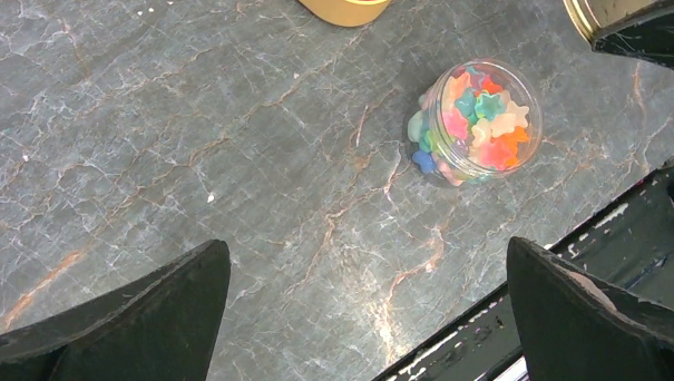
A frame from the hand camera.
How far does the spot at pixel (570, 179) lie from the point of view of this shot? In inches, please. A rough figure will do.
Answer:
16
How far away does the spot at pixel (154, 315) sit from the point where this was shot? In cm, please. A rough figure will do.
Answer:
10
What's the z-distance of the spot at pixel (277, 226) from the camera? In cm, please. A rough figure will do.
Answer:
33
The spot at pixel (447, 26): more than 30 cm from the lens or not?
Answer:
Yes
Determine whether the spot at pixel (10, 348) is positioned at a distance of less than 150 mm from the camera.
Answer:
Yes
